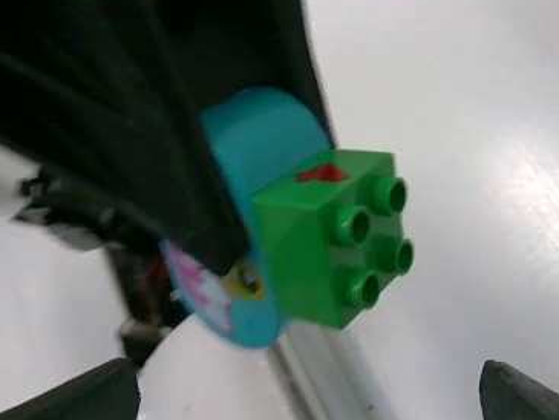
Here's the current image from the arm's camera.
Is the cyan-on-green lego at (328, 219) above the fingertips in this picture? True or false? true
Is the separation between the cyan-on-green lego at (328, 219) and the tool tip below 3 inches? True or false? true
